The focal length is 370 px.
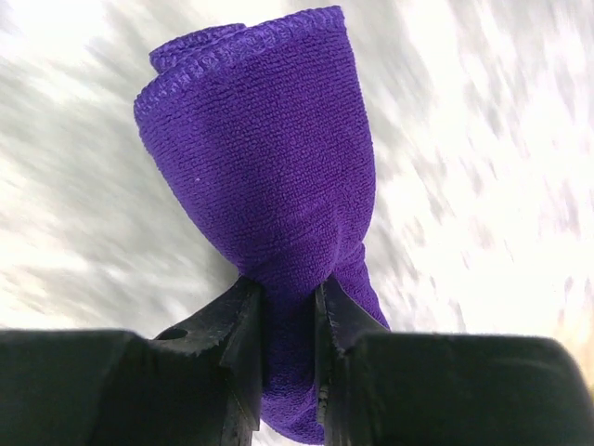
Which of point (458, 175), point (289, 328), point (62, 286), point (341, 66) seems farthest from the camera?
point (458, 175)

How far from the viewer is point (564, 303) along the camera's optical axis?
25.2 centimetres

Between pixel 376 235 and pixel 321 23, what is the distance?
0.373ft

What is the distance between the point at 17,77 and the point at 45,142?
0.073 ft

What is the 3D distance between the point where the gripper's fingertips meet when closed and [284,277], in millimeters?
42

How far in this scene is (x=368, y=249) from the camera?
0.617 feet

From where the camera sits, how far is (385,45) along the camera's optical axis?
0.489 ft

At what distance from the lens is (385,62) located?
15.2cm

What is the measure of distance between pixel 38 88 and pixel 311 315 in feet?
0.398

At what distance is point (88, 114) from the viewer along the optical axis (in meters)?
0.131

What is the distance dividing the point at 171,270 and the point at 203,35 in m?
0.104

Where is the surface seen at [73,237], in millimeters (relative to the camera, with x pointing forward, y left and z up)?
(147, 94, -7)

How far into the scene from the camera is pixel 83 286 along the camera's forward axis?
15.6cm

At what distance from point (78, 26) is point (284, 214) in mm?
96

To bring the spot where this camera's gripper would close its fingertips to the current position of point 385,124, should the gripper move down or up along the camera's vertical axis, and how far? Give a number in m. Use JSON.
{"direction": "up", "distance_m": 0.062}

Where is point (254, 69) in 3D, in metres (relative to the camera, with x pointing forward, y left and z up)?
(0.089, 0.012, 0.037)

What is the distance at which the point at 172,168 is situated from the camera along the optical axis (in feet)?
0.332

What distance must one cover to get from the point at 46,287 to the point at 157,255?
0.047m

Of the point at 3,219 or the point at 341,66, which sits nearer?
the point at 341,66

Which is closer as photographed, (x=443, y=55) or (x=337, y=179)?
(x=337, y=179)

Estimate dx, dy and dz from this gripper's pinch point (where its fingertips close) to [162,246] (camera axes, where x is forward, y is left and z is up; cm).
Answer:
(0.9, 5.6, 0.7)

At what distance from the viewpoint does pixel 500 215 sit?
0.203 m

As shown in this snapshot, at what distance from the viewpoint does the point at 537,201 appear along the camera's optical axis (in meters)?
0.206

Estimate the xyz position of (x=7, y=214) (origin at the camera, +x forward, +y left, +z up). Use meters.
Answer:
(0.137, 0.113, 0.003)

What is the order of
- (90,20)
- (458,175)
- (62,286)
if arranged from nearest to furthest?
1. (90,20)
2. (62,286)
3. (458,175)

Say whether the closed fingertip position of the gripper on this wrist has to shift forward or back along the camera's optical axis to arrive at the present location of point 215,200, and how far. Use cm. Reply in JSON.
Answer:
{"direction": "back", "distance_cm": 4.9}

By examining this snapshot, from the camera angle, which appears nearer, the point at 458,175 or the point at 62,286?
the point at 62,286
